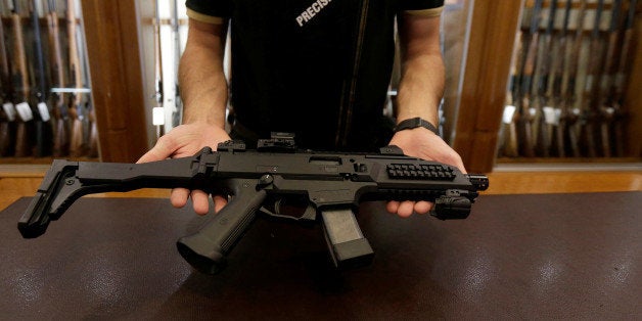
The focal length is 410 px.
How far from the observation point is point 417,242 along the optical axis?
3.07 feet

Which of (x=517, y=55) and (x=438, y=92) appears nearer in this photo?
(x=438, y=92)

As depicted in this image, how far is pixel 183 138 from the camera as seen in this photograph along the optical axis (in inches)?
37.6

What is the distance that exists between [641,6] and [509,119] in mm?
1106

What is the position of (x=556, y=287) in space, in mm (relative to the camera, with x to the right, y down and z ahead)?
(452, 244, 780)

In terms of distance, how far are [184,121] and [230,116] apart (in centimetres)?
36

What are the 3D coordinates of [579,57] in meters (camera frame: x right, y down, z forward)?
(1.63, -0.65, 2.56)

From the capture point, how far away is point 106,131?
80.3 inches

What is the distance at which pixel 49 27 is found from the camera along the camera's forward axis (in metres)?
2.18

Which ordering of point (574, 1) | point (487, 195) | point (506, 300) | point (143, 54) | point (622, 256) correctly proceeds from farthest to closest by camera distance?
point (574, 1) → point (143, 54) → point (487, 195) → point (622, 256) → point (506, 300)

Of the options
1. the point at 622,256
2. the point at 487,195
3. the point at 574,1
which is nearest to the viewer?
the point at 622,256

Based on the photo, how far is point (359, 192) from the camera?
84cm

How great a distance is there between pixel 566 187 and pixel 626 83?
5.93 feet

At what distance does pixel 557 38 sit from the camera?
2484 mm

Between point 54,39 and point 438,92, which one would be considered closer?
point 438,92

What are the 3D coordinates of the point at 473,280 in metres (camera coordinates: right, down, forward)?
(0.30, 0.23, 0.79)

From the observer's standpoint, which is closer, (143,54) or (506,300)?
(506,300)

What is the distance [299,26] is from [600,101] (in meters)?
2.46

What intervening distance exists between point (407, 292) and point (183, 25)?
1.92m

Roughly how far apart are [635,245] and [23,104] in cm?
278

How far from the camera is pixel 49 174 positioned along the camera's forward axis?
729 millimetres

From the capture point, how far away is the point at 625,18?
2.50 m

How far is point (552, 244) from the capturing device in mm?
946
